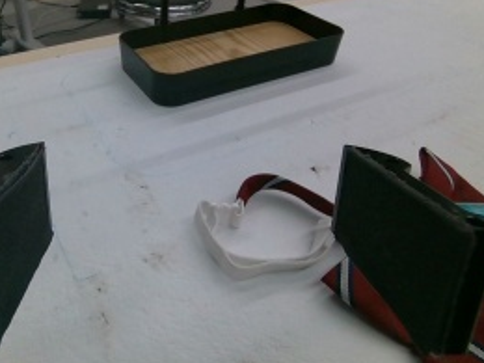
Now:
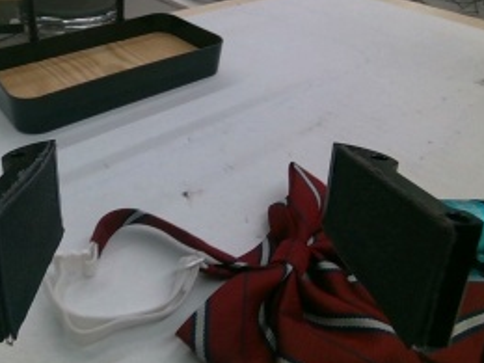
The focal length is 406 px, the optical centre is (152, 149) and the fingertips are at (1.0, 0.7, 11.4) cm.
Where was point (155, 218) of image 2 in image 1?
[294, 185]
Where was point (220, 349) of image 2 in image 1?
[362, 295]
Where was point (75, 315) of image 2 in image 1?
[232, 254]
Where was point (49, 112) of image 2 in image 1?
[182, 88]
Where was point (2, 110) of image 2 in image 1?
[138, 84]
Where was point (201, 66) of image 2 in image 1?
[320, 55]
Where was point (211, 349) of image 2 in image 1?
[354, 294]
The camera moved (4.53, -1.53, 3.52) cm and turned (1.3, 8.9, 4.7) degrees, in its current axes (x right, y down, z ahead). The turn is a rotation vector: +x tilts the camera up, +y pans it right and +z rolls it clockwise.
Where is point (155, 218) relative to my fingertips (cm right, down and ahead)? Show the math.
Same point in image 1: (294, 185)
Lens distortion: small
Corrected for the turn = (294, 185) rotated by (-1.3, -8.9, -4.7) degrees = (229, 184)
Disparity in x = 229 - 155 = 74 px
Pixels from centre = 229 - 152 = 77 px
Depth = (focal length × move right - pixels from centre × move ahead) / disparity = (406 × 4.53 - 77 × 3.52) / 74 = (1839.18 - 271.04) / 74 = 1568.14 / 74 = 21.2 cm
Right of the camera = (x - centre x) × depth / focal length = (155 - 152) × 21.2 / 406 = 0.2 cm
Down from the camera = (y - centre y) × depth / focal length = (218 - 149) × 21.2 / 406 = 3.6 cm
Offset = (right, down, depth) - fingertips = (0.2, 3.6, 21.2) - (1.0, 0.7, 11.4) = (-0.8, 2.9, 9.8) cm
Between the fingers? no
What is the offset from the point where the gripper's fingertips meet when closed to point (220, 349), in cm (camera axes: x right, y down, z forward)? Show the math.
Same point in image 1: (362, 295)
Lens distortion: small
Corrected for the turn = (362, 295) rotated by (-1.3, -8.9, -4.7) degrees = (299, 281)
Disparity in x = 299 - 220 = 79 px
Pixels from centre = 299 - 152 = 147 px
Depth = (focal length × move right - pixels from centre × move ahead) / disparity = (406 × 4.53 - 147 × 3.52) / 79 = (1839.18 - 517.44) / 79 = 1321.74 / 79 = 16.7 cm
Right of the camera = (x - centre x) × depth / focal length = (220 - 152) × 16.7 / 406 = 2.8 cm
Down from the camera = (y - centre y) × depth / focal length = (349 - 149) × 16.7 / 406 = 8.2 cm
Offset = (right, down, depth) - fingertips = (2.8, 8.2, 16.7) - (1.0, 0.7, 11.4) = (1.8, 7.5, 5.3) cm
Between the fingers? no
